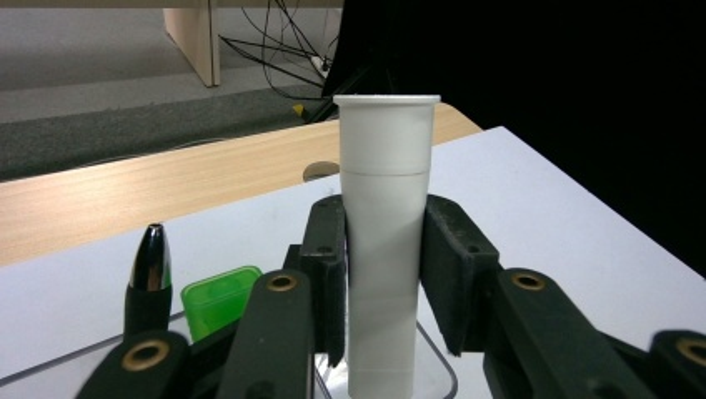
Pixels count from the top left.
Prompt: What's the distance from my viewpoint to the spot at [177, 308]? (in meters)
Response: 0.211 m

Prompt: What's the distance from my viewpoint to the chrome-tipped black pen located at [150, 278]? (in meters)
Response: 0.092 m

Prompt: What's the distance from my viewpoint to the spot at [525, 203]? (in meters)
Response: 0.355 m

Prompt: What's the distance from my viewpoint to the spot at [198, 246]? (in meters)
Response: 0.244 m

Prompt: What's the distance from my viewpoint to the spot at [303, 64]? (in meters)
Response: 1.887 m

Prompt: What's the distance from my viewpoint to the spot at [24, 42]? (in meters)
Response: 1.540 m

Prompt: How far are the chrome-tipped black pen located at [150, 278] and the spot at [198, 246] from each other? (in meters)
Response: 0.161 m

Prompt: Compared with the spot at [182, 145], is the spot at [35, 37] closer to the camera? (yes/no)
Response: no

